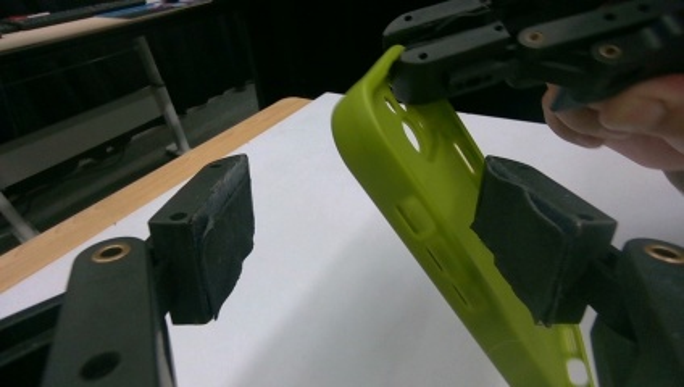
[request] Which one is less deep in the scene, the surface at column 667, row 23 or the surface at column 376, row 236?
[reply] the surface at column 667, row 23
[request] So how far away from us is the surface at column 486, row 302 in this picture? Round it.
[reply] 0.10m
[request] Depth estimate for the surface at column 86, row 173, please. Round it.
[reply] 1.82m
